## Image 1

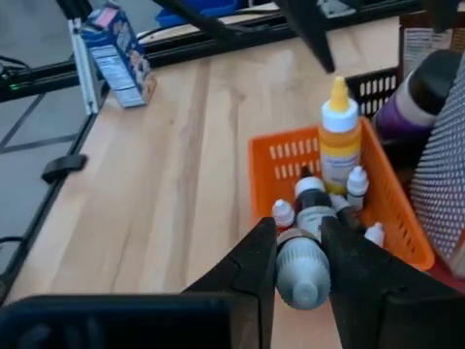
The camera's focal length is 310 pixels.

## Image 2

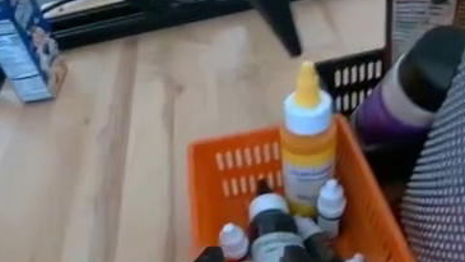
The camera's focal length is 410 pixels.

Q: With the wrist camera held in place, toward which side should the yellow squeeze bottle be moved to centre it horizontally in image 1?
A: left
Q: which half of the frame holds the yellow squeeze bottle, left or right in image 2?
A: right
